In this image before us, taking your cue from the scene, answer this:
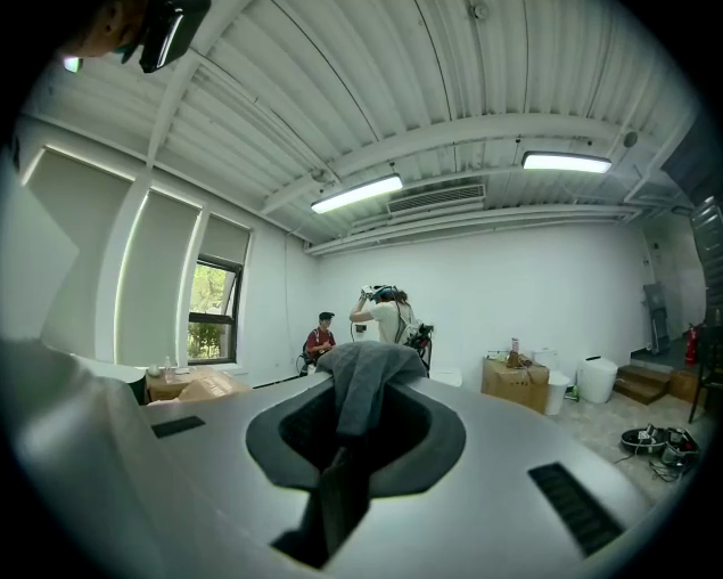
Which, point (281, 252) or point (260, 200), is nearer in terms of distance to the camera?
point (260, 200)

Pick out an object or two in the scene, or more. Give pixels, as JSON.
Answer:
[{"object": "cloth", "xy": [364, 375]}]

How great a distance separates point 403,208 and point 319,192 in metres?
1.166

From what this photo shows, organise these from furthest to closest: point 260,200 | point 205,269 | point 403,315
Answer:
point 260,200, point 205,269, point 403,315

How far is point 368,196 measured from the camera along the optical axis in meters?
1.792

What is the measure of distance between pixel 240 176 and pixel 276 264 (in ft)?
4.837

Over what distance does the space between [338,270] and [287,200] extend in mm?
1679

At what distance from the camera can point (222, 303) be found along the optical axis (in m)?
2.172

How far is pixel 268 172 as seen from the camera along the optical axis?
1.729 meters

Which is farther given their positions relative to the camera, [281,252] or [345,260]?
[345,260]

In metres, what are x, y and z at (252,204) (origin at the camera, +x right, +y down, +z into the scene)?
(-1.582, -1.221, 2.097)

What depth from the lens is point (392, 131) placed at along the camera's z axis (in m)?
1.273

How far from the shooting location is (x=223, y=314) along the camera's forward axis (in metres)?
2.178

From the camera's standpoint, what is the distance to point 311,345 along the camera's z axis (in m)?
2.526

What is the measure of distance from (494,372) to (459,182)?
2267 millimetres

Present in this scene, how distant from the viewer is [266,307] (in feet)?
8.355

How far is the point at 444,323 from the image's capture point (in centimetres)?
234.1

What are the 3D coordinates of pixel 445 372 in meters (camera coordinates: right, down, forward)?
(1.084, 1.070, 1.978)
